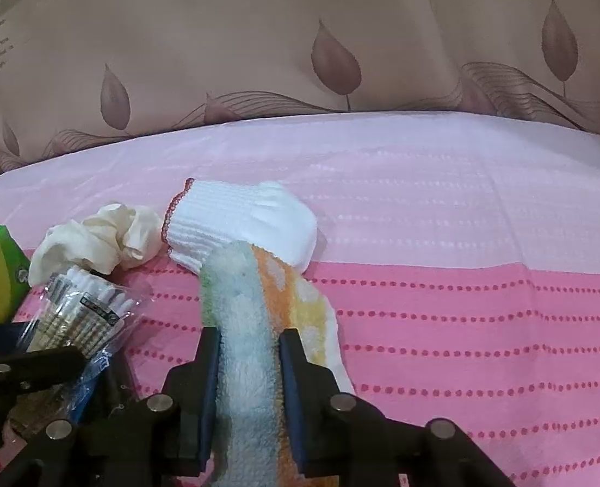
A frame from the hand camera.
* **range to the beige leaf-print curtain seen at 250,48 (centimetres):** 30.4
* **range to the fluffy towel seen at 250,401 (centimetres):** 9.2
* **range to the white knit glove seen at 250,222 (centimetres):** 18.4
